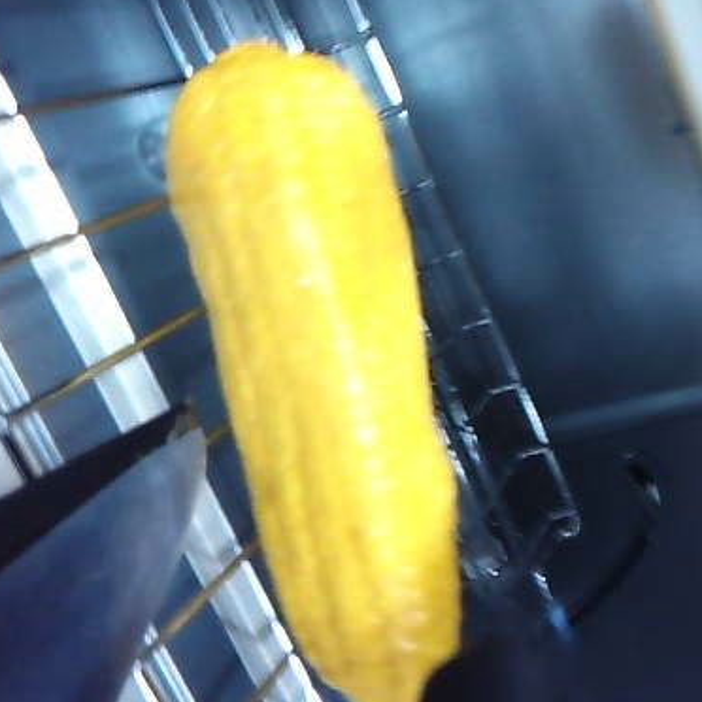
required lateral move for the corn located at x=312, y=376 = Left.
